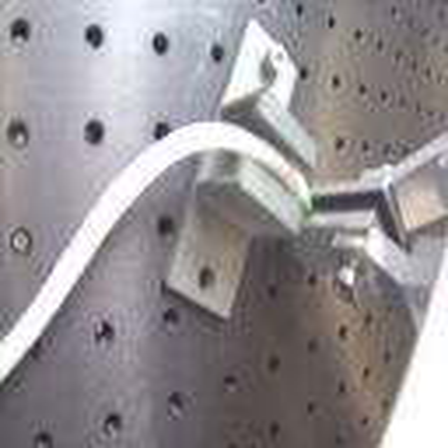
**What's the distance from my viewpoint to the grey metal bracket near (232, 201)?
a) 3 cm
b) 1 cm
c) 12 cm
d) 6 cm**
c)

